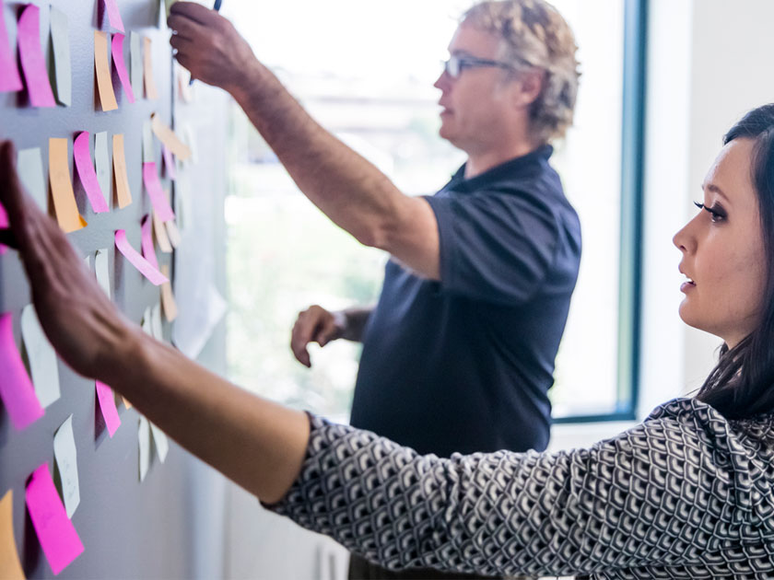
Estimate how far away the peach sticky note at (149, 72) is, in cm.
108.8
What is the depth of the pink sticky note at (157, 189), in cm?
112.9
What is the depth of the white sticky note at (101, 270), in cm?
85.5
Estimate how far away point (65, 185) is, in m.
0.712
